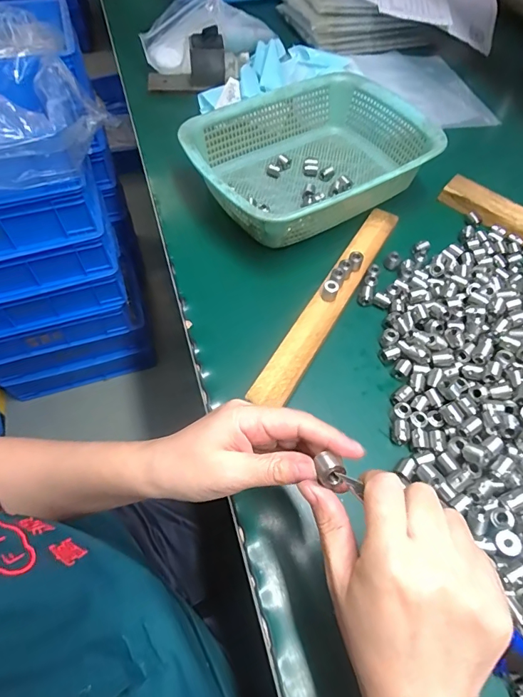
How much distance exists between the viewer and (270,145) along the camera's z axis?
595mm

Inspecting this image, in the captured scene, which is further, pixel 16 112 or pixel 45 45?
pixel 45 45

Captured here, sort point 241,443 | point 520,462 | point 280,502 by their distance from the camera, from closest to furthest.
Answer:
point 241,443 < point 520,462 < point 280,502

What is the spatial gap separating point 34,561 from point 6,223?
697 millimetres

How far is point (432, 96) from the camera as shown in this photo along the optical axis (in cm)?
79.9

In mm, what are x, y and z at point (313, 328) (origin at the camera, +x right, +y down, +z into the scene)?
(54, -21, 424)

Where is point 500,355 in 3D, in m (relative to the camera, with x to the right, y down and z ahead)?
(0.229, 0.007, 0.389)

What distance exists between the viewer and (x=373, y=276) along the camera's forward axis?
1.517ft

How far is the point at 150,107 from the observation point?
69.1 cm

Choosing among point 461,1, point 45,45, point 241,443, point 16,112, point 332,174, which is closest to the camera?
point 241,443

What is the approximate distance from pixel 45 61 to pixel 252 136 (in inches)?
18.21

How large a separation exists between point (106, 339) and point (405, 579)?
3.328ft

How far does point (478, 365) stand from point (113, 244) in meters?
0.84

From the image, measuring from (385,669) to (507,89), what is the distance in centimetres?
103.9

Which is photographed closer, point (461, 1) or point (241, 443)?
point (241, 443)

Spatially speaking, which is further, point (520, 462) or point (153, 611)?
point (520, 462)

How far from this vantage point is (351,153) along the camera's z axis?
59.6 centimetres

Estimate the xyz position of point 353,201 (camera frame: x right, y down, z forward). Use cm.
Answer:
(10.8, -17.2, 47.7)

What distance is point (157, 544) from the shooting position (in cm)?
46.9

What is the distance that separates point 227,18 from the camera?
666 millimetres

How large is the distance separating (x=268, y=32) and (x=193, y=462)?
2.675 feet

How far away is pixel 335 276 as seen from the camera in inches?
17.49

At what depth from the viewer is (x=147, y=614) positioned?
259 millimetres
